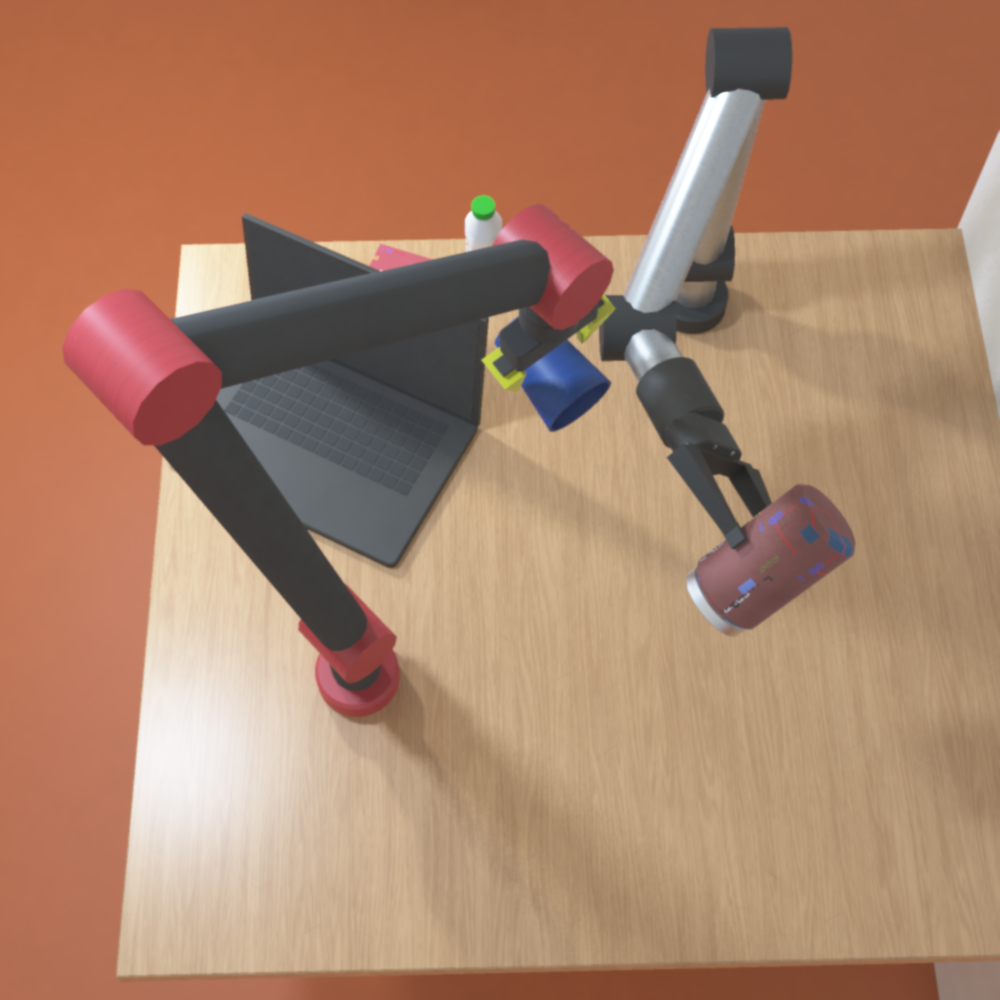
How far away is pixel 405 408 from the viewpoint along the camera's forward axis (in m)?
1.91

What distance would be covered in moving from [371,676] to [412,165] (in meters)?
1.51

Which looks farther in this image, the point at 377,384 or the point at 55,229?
the point at 55,229

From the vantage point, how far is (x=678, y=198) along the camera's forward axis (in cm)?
154.3

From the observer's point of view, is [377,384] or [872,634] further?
[377,384]

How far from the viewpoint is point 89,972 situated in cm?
225.6

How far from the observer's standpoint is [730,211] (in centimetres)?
175.4

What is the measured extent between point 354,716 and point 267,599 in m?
0.18

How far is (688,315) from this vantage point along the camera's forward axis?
6.382ft

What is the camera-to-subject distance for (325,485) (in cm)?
186.2

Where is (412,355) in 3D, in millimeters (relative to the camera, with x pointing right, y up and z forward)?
(-107, 177, 1849)

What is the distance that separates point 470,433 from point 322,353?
2.630 feet

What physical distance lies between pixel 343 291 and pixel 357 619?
527mm

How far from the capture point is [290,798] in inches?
66.77

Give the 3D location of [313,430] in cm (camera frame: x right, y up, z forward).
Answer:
(-23.4, 8.7, 189.6)

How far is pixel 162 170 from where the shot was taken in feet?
9.65
